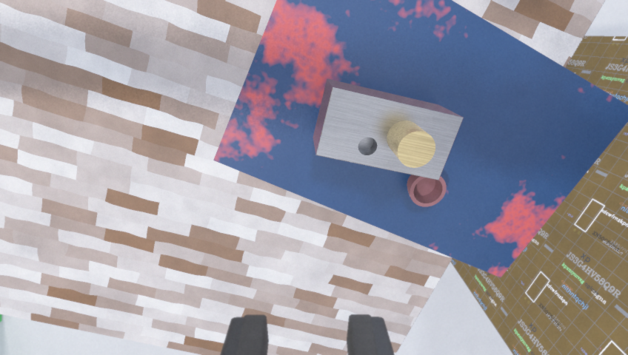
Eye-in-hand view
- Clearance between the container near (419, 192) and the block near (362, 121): 1 cm
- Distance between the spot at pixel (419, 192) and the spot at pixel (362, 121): 13 cm
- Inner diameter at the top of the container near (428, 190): 3 cm
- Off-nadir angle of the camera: 23 degrees
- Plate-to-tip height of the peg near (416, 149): 3 cm
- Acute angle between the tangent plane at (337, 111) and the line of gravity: 90 degrees
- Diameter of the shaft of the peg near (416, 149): 3 cm
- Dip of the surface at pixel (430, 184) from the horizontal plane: 1 degree
